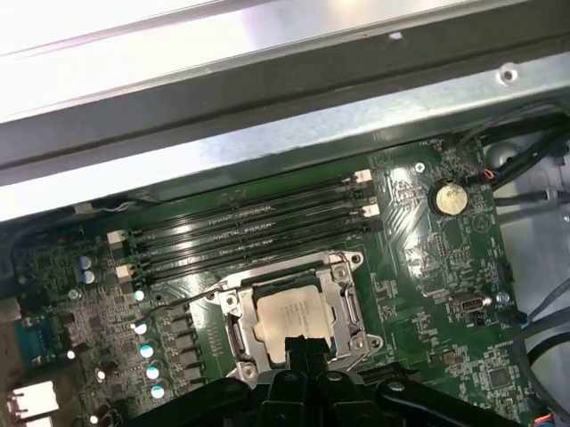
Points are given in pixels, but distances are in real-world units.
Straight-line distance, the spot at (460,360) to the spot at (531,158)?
14 centimetres
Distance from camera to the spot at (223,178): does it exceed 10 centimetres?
yes
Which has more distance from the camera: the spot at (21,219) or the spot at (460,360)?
the spot at (460,360)
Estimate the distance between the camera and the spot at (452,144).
23 centimetres
